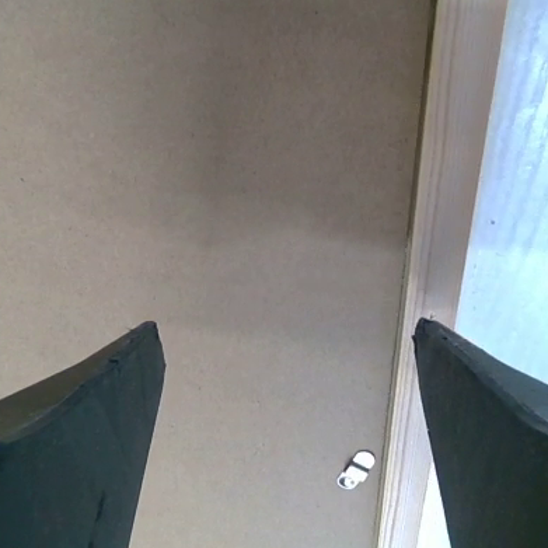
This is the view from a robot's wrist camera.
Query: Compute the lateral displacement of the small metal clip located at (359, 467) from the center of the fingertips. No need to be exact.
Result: Maybe 3 cm right.
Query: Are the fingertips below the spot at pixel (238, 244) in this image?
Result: Yes.
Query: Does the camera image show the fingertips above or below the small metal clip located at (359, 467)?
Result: The fingertips appear above the small metal clip located at (359, 467) in the camera image.
